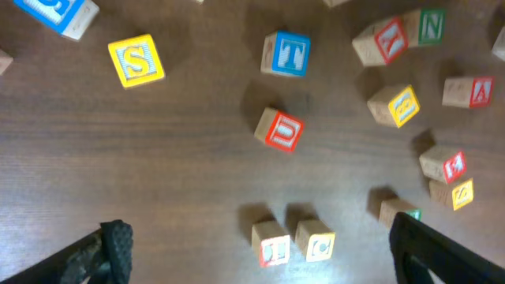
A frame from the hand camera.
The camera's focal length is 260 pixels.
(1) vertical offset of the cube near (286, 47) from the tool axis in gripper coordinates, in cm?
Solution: The gripper should go 5.0 cm up.
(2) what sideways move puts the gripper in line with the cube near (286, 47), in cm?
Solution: That's 2.8 cm right.
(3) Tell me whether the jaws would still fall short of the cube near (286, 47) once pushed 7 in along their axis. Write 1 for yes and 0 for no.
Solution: 0
